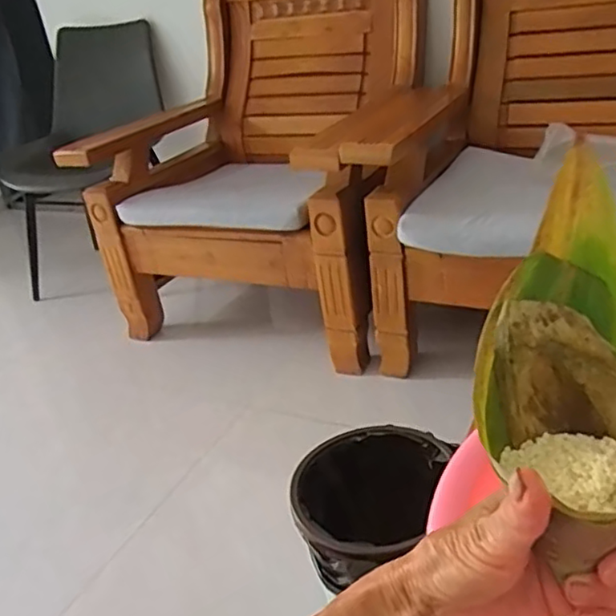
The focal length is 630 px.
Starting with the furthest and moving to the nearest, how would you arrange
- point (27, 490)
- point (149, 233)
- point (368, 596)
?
point (149, 233) → point (27, 490) → point (368, 596)

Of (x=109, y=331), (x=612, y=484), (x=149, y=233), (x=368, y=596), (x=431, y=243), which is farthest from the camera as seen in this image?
(x=109, y=331)

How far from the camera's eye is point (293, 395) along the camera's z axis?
1.55 m

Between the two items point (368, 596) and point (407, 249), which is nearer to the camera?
point (368, 596)

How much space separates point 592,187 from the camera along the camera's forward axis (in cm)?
36.3

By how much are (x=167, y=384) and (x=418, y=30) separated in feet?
3.71

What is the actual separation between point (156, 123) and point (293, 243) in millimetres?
632

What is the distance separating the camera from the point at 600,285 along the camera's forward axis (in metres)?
0.34

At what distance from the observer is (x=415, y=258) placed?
133.7 cm

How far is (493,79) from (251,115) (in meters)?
0.74

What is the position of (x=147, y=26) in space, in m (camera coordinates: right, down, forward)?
(-0.550, -0.973, 2.174)

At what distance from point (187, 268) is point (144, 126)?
417mm

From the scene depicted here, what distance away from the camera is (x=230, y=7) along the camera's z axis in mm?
1886

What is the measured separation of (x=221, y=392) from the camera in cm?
155.3

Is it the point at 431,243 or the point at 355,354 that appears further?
the point at 355,354

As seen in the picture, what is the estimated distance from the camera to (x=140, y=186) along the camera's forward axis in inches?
68.50

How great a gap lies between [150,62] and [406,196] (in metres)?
1.39

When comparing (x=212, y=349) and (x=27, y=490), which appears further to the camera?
(x=212, y=349)

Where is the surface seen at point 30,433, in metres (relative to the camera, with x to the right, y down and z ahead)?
(-0.669, 0.301, 1.572)

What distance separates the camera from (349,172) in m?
1.35

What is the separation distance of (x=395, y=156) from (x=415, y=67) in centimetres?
56.5

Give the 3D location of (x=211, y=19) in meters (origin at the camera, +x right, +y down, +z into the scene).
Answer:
(-0.298, -0.892, 1.936)

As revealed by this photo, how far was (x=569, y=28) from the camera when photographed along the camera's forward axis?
146.1 cm
